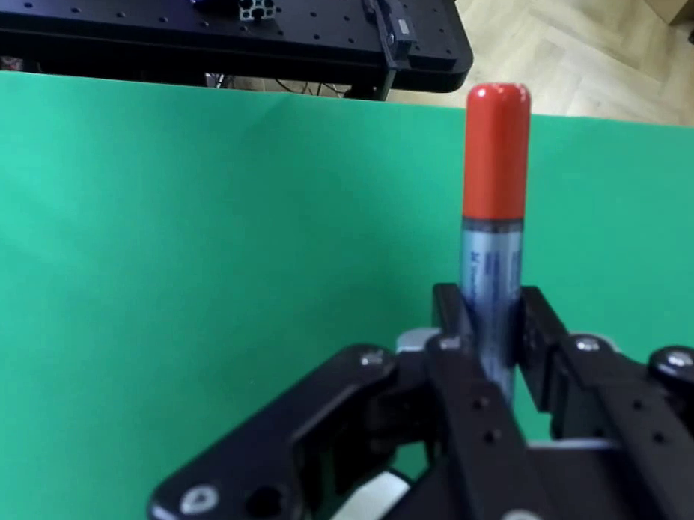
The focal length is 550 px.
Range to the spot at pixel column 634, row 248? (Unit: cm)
approximately 40.4 centimetres
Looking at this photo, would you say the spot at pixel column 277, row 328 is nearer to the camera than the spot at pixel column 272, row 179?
yes
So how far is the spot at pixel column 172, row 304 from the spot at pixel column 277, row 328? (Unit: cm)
approximately 5.9 centimetres
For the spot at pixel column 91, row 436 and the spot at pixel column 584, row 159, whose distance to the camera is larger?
the spot at pixel column 584, row 159
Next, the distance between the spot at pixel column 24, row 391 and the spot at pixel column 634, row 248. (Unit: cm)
approximately 40.1 centimetres
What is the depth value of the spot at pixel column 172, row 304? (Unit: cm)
approximately 31.5 centimetres
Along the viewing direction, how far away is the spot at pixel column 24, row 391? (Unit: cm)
approximately 27.9 centimetres
